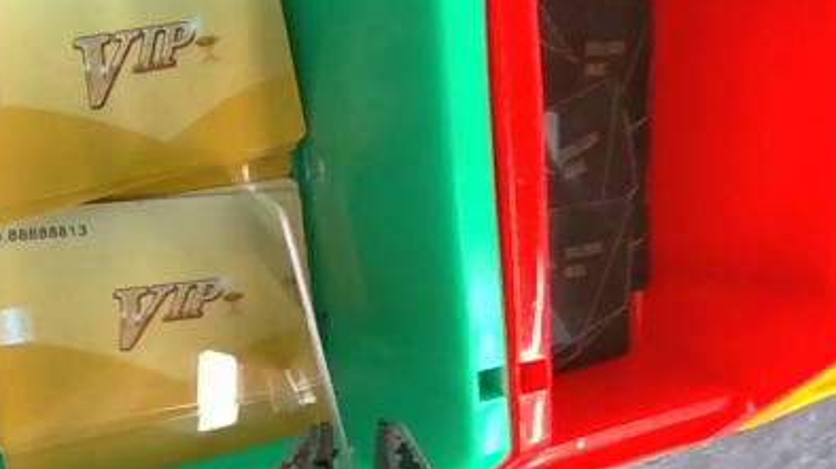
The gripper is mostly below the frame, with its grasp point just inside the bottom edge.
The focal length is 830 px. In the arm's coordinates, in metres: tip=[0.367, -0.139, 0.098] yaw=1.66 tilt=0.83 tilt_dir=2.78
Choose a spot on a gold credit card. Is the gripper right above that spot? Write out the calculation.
Gold credit card: pixel (88, 64)
Spot straight below the gripper: (221, 373)
Gap right in the image ≈ -0.033 m
Gap up in the image ≈ 0.075 m
Image right, in the arm's axes = (cos(yaw), sin(yaw)) = (cos(1.66), sin(1.66)) = (-0.089, 0.996)
Image up, in the arm's axes = (-sin(yaw), cos(yaw)) = (-0.996, -0.089)
Move = gap right × image right + gap up × image up = -0.033 × (-0.089, 0.996) + 0.075 × (-0.996, -0.089) = (-0.072, -0.040) m
Goal = tip + move = (0.367, -0.139) + (-0.072, -0.040) = (0.295, -0.179) m
Distance to move = √((-0.072)² + (-0.040)²) = 0.082 m
Lined up (within 0.02 m)? 0.082 ≥ 0.02, so no
